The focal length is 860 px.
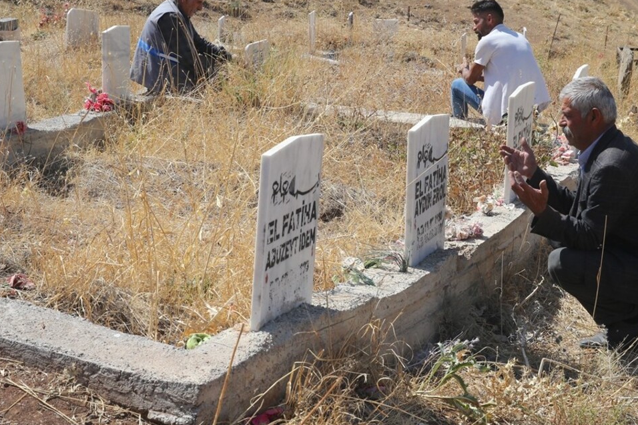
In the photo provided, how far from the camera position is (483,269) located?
477cm

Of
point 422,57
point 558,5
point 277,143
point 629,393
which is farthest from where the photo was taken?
point 558,5

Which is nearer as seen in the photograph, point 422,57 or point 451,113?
point 451,113

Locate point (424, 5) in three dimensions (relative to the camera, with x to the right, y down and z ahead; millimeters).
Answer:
(3732, -7324, 30218)

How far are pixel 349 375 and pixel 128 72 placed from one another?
189 inches

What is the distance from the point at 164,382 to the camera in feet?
9.48

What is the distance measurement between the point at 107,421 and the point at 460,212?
320cm

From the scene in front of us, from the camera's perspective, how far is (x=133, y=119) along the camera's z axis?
287 inches

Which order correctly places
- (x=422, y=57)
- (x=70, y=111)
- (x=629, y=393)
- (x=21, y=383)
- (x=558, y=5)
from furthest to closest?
1. (x=558, y=5)
2. (x=422, y=57)
3. (x=70, y=111)
4. (x=629, y=393)
5. (x=21, y=383)

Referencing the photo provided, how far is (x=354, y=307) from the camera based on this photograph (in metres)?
3.57

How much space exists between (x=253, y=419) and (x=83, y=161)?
12.6 ft

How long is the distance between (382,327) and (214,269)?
0.81 metres

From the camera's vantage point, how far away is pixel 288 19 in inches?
881

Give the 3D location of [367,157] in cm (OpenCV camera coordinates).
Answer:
(38, -43, 670)

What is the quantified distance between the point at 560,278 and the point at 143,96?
4575 mm

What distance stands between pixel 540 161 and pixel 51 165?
139 inches

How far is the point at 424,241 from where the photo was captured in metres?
4.25

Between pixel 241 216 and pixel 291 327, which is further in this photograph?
pixel 241 216

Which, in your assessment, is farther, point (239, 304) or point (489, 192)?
point (489, 192)

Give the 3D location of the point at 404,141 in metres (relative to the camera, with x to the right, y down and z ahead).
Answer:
(0.70, -0.59, 7.09)

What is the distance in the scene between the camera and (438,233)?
4416mm

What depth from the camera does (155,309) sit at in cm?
358

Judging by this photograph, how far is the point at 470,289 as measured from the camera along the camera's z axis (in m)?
4.65
